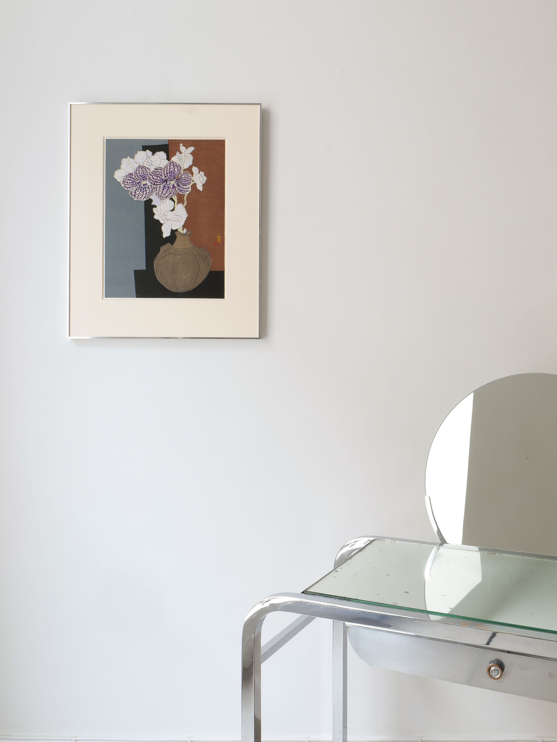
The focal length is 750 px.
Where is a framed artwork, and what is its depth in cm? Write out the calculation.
Pixel: (165, 221)
Edges: (163, 103), (165, 337)
Size in pixels = √((165 − 163)² + (337 − 103)²) = 234 px
Physical size ≈ 62.0 cm
Distance = focal length × physical size / size in pixels = 750 × 62.0 / 234 = 198.7 cm
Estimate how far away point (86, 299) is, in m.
1.986
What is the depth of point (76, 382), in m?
2.015
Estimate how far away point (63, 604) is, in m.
2.015
